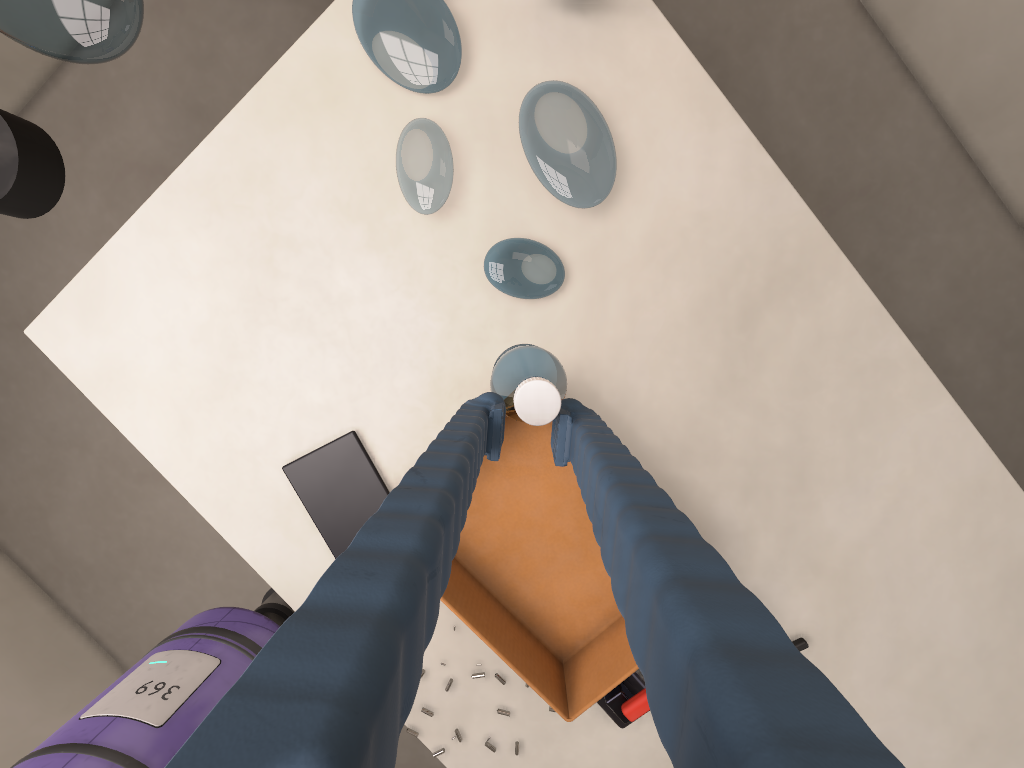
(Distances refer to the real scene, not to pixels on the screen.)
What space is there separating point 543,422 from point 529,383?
2.8 cm

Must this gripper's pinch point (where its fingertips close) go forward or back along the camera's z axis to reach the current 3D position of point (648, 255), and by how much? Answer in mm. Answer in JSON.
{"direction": "forward", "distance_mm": 353}

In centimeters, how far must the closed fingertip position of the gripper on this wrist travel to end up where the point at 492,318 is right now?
40.7

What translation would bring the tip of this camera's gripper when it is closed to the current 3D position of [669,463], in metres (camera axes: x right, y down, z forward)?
(0.274, 0.111, 0.397)

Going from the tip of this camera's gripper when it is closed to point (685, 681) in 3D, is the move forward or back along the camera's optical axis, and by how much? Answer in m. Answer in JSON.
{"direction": "back", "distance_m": 0.228}

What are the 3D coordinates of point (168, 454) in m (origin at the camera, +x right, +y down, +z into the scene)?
(-0.655, 0.134, 0.730)

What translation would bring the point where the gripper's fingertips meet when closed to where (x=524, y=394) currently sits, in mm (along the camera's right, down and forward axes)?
(-5, -27, -45)

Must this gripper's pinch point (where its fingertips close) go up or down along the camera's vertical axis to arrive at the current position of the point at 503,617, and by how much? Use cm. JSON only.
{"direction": "down", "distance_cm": 39.6}

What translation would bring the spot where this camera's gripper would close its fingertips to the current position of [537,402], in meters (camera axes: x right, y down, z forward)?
(0.004, -0.021, -0.044)

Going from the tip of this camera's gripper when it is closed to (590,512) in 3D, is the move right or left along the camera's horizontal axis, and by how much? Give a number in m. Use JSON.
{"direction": "right", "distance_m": 0.024}

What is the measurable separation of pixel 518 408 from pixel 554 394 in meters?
0.026

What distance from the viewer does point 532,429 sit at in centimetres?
69.1

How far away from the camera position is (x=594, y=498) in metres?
0.174

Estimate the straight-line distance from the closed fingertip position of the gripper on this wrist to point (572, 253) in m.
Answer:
0.450

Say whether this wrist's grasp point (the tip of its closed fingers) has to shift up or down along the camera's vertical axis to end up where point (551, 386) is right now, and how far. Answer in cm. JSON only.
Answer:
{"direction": "up", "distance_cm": 3.2}

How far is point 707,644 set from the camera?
7.2cm

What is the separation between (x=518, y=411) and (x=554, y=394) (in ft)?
0.088

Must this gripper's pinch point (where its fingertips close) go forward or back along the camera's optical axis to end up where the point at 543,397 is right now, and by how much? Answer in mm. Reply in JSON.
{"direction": "back", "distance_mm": 44}

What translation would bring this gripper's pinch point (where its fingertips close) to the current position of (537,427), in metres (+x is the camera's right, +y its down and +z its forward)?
(0.033, 0.044, 0.389)

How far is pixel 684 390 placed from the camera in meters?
0.680
